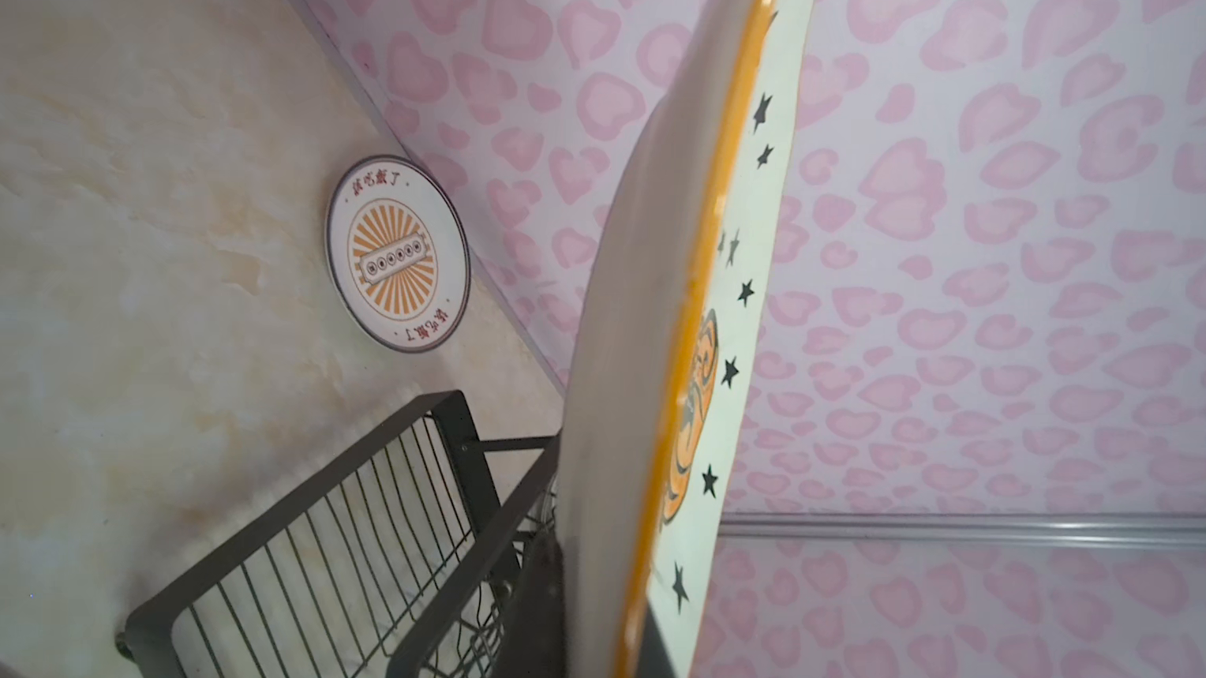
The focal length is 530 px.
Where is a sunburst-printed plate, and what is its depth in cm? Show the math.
Position in the image: (395, 239)
Opposite edges: (354, 166), (442, 341)
Size in the image = sqrt((442 - 354)^2 + (341 - 166)^2) = 196 px
Actual size: about 19.7 cm
Distance from the camera = focal length * actual size / size in the image = 530 * 19.7 / 196 = 53.3 cm
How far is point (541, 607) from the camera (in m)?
0.075
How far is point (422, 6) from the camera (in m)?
0.535
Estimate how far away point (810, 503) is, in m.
0.929
